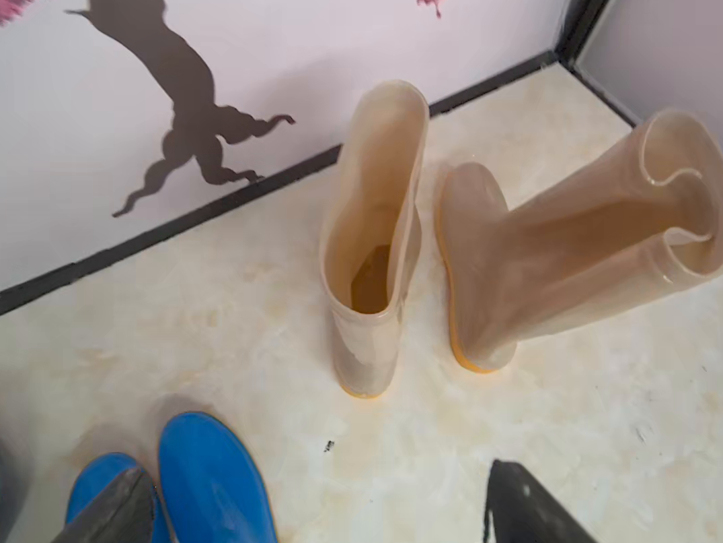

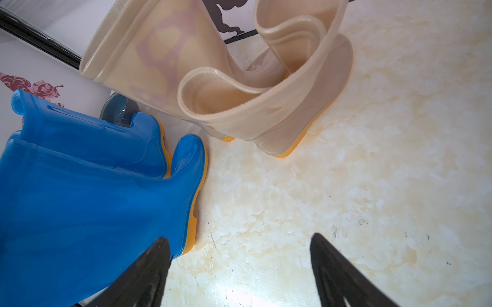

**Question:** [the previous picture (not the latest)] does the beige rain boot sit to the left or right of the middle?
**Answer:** right

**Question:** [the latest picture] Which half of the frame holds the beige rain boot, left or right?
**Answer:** left

